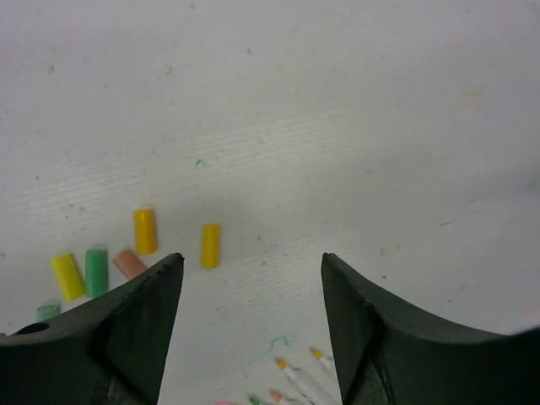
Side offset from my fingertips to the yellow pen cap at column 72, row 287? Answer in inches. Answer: left: 4.9 inches
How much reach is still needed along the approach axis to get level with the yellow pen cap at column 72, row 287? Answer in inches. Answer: about 0.9 inches
